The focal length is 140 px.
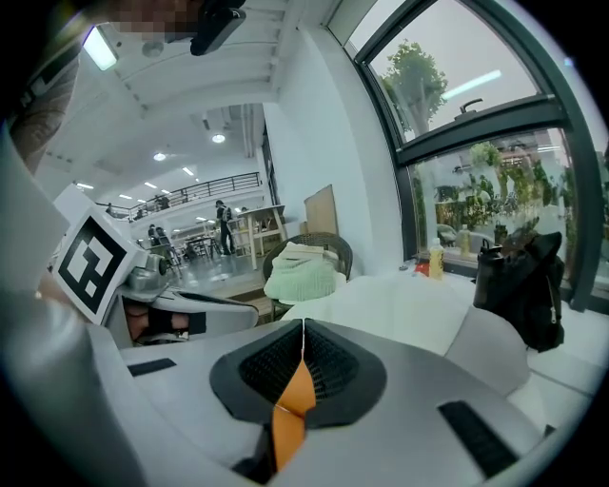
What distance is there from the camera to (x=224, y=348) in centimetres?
6.1

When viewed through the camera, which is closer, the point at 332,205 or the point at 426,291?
the point at 426,291

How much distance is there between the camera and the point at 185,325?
0.295 ft

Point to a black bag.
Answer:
(519, 277)

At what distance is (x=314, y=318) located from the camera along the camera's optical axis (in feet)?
1.594

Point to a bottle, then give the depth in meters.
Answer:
(437, 258), 0.476 meters

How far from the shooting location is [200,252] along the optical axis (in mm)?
4165

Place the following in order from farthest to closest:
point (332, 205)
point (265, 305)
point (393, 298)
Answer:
point (265, 305) → point (332, 205) → point (393, 298)

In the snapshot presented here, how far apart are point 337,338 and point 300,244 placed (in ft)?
2.950

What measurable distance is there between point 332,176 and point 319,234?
16.53 inches

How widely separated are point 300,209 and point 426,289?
167.1 cm

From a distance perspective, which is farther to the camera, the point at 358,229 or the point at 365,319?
the point at 358,229

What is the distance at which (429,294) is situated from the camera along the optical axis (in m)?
0.328

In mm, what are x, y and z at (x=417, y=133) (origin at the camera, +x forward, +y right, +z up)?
(538, 619, 627)

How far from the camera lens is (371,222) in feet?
2.275

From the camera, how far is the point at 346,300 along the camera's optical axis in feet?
1.589

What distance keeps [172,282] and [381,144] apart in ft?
10.101

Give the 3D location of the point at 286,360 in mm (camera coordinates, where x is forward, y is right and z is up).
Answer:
(84, -12, -78)

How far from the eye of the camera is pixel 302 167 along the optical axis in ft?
4.666
